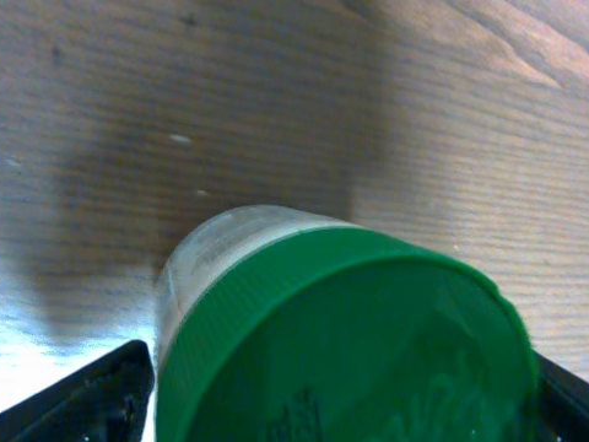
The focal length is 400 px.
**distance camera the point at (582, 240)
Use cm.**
Approx. 20.0 cm

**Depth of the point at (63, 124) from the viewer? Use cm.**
Approx. 11.6 cm

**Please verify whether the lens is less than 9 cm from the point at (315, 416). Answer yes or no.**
Yes

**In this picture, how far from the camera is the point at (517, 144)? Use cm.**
Approx. 17.6 cm

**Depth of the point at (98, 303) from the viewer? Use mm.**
Approx. 125 mm

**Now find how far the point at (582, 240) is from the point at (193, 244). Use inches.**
Approx. 7.8 in

